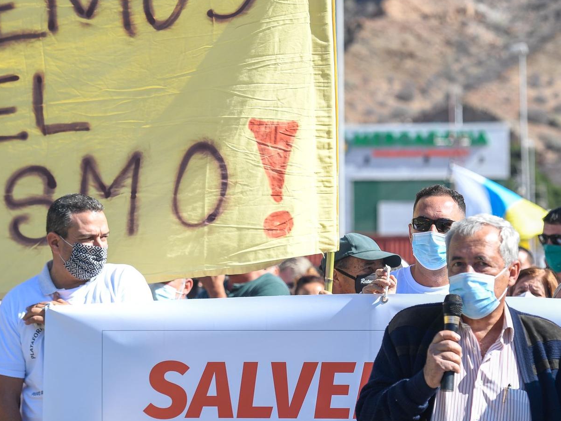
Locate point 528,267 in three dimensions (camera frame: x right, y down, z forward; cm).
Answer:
(118, 27, 1102)

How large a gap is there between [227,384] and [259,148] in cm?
157

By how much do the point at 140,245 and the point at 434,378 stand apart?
3.76m

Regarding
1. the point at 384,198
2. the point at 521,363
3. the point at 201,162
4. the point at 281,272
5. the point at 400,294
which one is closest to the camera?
the point at 521,363

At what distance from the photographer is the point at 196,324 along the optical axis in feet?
26.8

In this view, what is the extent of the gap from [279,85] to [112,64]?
868mm

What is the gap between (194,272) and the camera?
9.34 m

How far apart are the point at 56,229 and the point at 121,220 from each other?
1455 mm

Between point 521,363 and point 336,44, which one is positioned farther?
point 336,44

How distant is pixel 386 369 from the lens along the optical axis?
647 centimetres

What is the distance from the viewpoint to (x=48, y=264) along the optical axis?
8.51 m

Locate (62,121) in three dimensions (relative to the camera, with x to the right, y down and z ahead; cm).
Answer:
(-94, -38, 994)

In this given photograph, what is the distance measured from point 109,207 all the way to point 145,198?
0.16m

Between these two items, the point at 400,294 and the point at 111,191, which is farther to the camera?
the point at 111,191

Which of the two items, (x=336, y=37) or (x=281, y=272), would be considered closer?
(x=336, y=37)

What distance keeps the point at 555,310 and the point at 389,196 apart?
2781 inches

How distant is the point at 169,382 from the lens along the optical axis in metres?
8.14

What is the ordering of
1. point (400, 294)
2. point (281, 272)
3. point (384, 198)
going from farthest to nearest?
point (384, 198) → point (281, 272) → point (400, 294)

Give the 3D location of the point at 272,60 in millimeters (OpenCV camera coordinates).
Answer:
(-32, -615, 9477)

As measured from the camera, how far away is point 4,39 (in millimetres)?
10129

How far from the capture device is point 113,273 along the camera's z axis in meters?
8.48

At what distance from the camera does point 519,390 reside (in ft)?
20.7

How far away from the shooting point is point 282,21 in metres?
9.52
